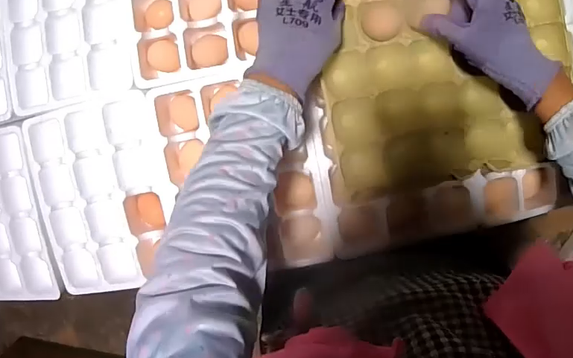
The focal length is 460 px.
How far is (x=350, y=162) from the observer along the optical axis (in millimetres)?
513

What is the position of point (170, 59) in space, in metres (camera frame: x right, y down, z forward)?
(-0.145, -0.145, 0.541)

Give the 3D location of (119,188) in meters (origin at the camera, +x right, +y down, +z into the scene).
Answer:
(-0.209, 0.015, 0.545)

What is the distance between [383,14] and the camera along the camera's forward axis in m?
0.462

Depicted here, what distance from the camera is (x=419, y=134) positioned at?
51.3cm

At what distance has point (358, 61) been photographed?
0.475 m

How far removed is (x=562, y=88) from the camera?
362 millimetres

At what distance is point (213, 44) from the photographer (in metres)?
0.530

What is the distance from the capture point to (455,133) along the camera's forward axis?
19.79 inches

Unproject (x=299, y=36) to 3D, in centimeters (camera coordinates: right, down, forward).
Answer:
(1.0, -12.6, 39.4)

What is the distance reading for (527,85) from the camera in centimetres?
36.8

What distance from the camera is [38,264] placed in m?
0.575

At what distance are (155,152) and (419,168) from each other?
1.030 feet
